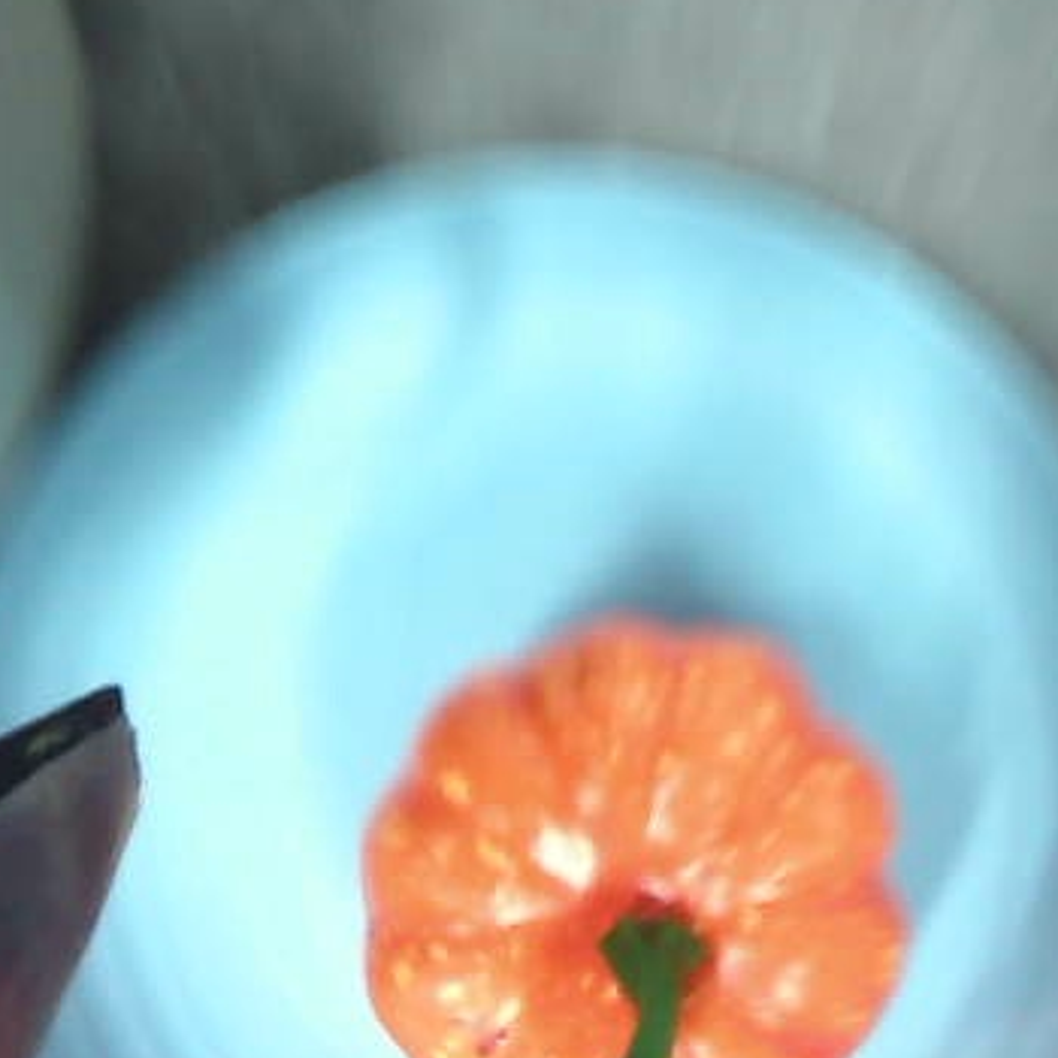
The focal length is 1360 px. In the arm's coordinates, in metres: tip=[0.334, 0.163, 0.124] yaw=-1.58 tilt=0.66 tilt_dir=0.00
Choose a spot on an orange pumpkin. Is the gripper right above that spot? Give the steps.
Orange pumpkin: pixel (630, 923)
Spot straight below the gripper: (614, 765)
Offset right in the picture ~ 0.003 m
Offset up in the picture ~ -0.020 m
Picture right, in the arm's axes = (cos(yaw), sin(yaw)) = (cos(-1.58), sin(-1.58)) = (-0.009, -1.000)
Picture up, in the arm's axes = (-sin(yaw), cos(yaw)) = (1.000, -0.009)
Move = offset right * picture right + offset up * picture up = 0.003 * (-0.009, -1.000) + (-0.020) * (1.000, -0.009) = (-0.020, -0.003) m
Goal = tip + move = (0.334, 0.163) + (-0.020, -0.003) = (0.314, 0.160) m
Distance to move = sqrt((-0.020)**2 + (-0.003)**2) = 0.02022 m
Lined up (within 0.02 m)? 0.02022 >= 0.02, so no
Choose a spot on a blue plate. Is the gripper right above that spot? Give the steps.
Blue plate: pixel (536, 436)
Spot straight below the gripper: (614, 765)
Offset right in the picture ~ -0.015 m
Offset up in the picture ~ 0.064 m
Picture right, in the arm's axes = (cos(yaw), sin(yaw)) = (cos(-1.58), sin(-1.58)) = (-0.009, -1.000)
Picture up, in the arm's axes = (-sin(yaw), cos(yaw)) = (1.000, -0.009)
Move = offset right * picture right + offset up * picture up = -0.015 * (-0.009, -1.000) + 0.064 * (1.000, -0.009) = (0.064, 0.014) m
Goal = tip + move = (0.334, 0.163) + (0.064, 0.014) = (0.398, 0.177) m
Distance to move = sqrt(0.064**2 + 0.014**2) = 0.066 m
Lined up (within 0.02 m)? 0.066 >= 0.02, so no
